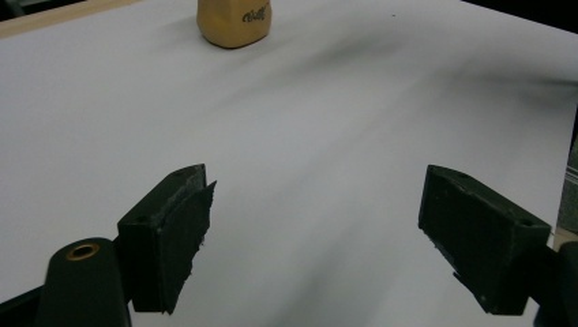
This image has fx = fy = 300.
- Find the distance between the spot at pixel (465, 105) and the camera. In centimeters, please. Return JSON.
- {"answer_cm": 29.6}
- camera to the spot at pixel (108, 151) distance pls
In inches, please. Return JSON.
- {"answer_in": 8.7}
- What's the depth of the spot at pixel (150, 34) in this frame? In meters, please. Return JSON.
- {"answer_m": 0.334}
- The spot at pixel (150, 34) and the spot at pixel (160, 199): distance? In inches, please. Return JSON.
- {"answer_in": 12.9}
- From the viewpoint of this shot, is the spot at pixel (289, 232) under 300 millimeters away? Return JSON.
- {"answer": true}
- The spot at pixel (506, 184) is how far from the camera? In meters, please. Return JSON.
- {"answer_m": 0.232}
